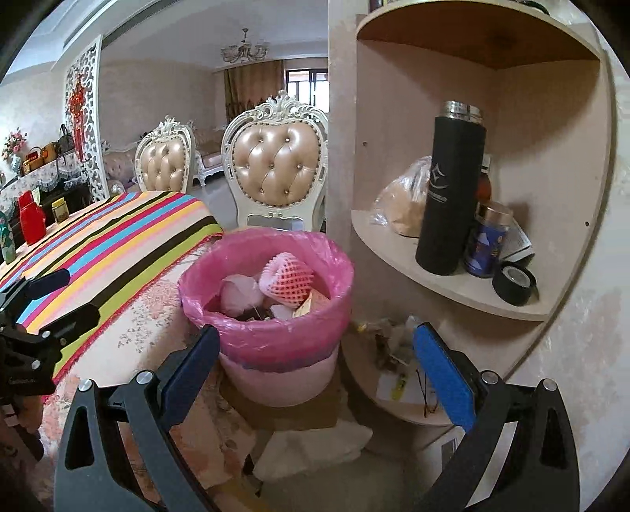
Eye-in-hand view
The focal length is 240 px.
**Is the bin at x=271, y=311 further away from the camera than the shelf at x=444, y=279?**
yes

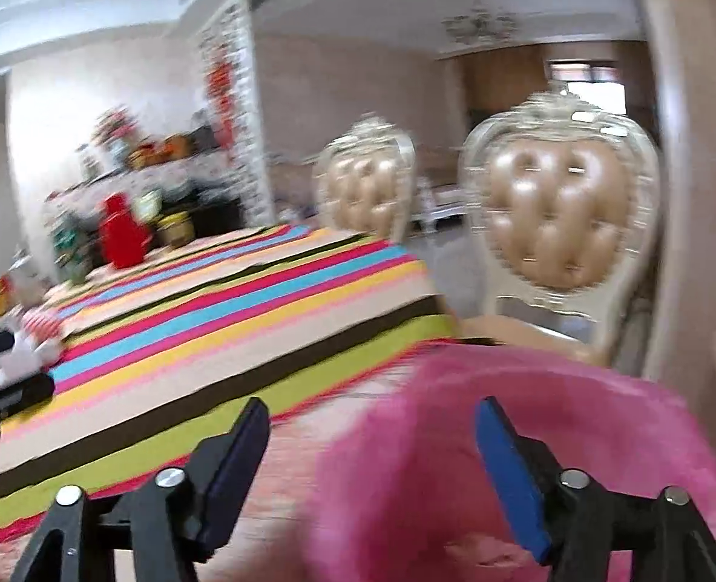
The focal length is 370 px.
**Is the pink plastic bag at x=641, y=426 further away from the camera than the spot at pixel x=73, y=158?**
no

